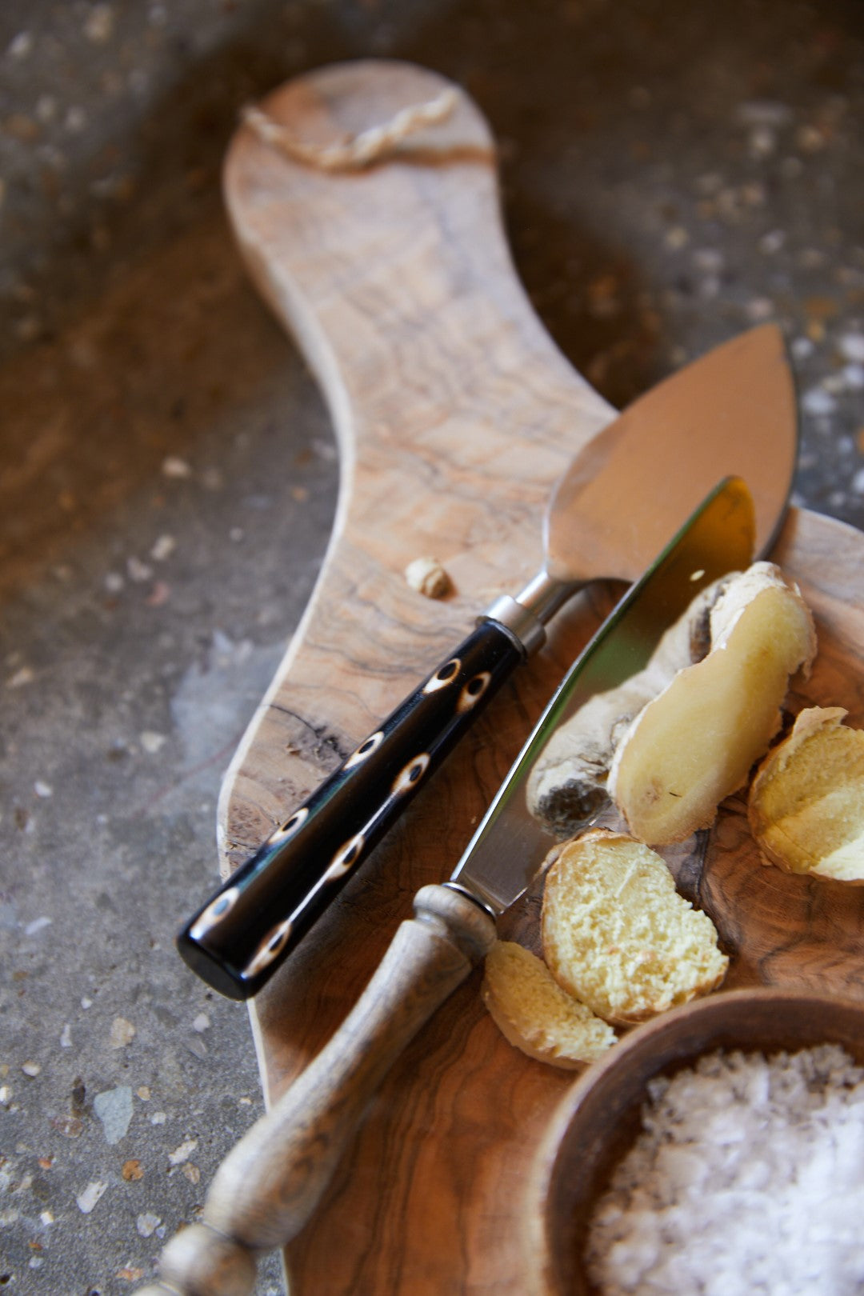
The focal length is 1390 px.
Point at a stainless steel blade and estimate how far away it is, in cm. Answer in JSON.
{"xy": [598, 673], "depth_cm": 30.8}
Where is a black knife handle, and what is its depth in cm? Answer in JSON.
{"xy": [341, 823], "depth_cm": 28.2}
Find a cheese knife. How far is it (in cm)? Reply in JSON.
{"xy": [510, 630], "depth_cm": 30.9}
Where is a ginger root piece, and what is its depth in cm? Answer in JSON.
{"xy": [715, 710], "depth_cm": 29.0}
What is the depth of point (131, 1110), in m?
0.31
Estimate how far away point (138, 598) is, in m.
0.38
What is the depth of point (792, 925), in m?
0.29
